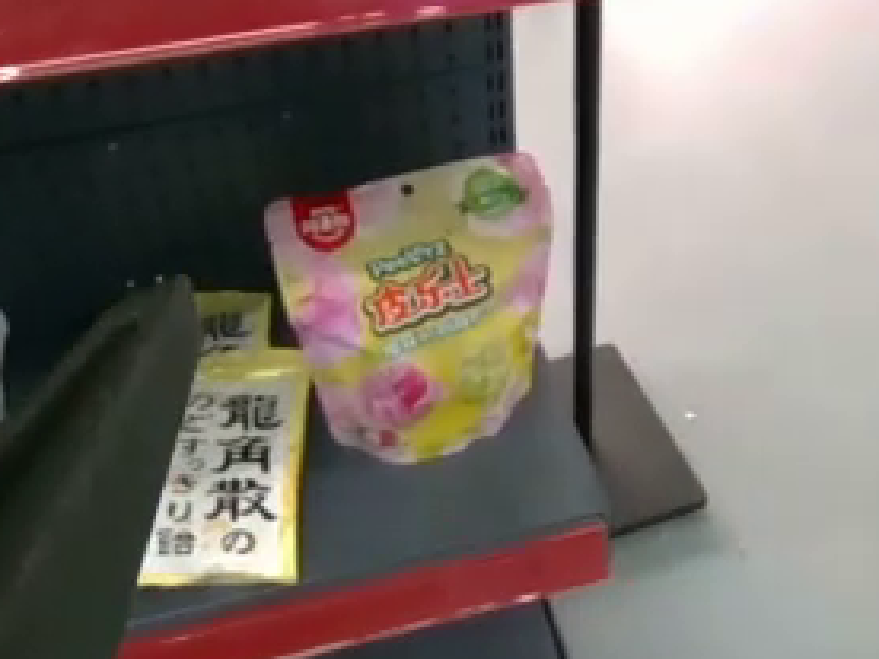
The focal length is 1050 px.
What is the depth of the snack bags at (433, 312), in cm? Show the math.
True size ~ 16.2 cm
Edge pixels: (298, 342), (544, 288)
Size in pixels = sqrt((544 - 298)**2 + (342 - 288)**2) = 252 px
Depth = focal length * true size / size in pixels = 1050 * 16.2 / 252 = 67.5 cm
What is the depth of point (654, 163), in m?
1.85
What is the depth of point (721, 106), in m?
1.97
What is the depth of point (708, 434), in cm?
146.0
